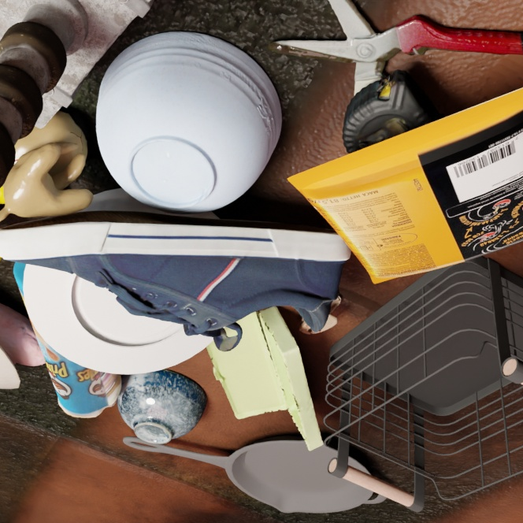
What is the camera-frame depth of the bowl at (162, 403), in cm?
89.0
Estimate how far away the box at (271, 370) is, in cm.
79.1
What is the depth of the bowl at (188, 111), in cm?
55.9
